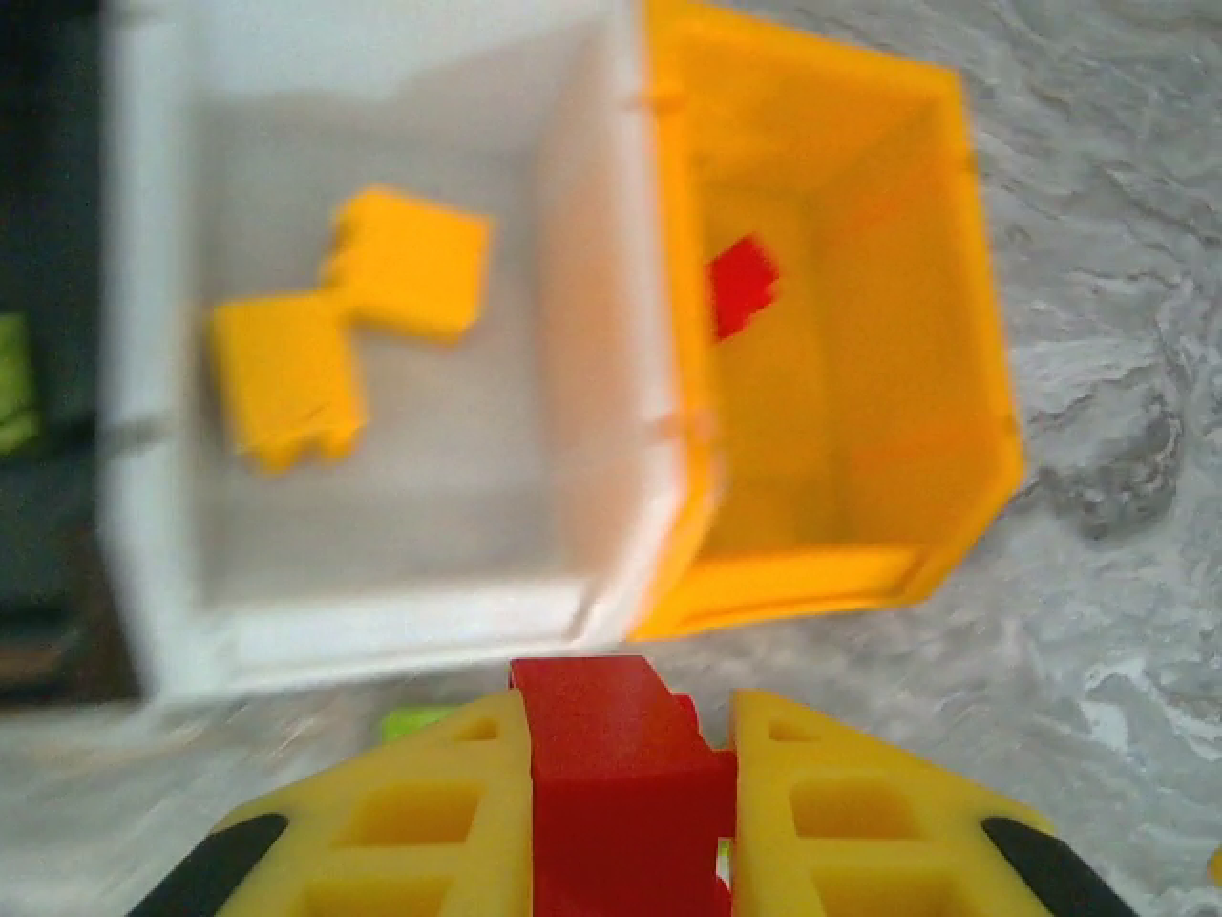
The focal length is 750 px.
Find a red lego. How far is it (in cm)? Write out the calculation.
Pixel: (634, 797)
Edge pixels: (533, 787), (734, 787)
Apparent size = 734 − 533 = 201 px
Actual size ≈ 1.9 cm
Depth = focal length × actual size / apparent size = 750 × 1.9 / 201 = 7.1 cm
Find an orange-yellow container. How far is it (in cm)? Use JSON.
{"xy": [854, 453], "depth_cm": 29.0}
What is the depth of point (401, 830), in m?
0.06
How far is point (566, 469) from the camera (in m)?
0.24
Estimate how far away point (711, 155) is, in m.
0.27
